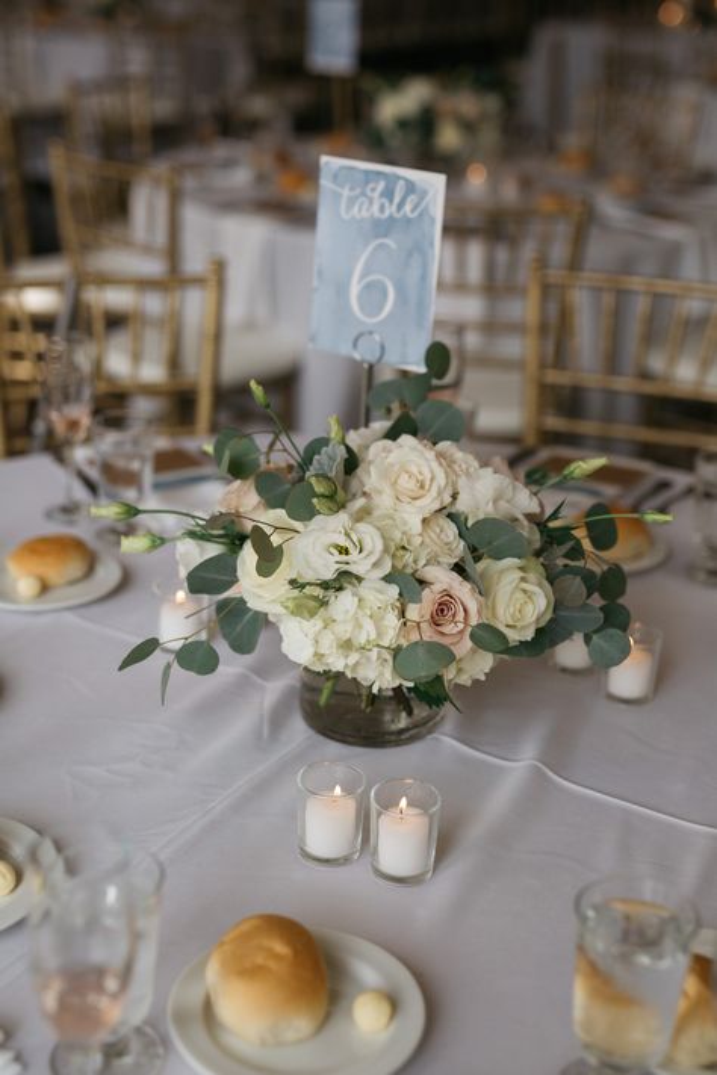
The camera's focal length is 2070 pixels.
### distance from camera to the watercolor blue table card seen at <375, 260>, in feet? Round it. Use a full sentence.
Looking through the camera, the watercolor blue table card seen at <375, 260> is about 6ft away.

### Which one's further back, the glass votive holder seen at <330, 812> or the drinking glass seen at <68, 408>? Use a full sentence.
Ranking the glass votive holder seen at <330, 812> and the drinking glass seen at <68, 408> by depth, the farther comes out as the drinking glass.

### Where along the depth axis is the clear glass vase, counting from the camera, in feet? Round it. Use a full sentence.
By my estimate, the clear glass vase is 5ft from the camera.

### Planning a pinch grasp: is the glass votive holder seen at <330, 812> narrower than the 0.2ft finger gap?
Yes.

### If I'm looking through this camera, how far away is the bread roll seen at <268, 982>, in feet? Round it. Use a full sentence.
The depth of the bread roll seen at <268, 982> is 4ft.

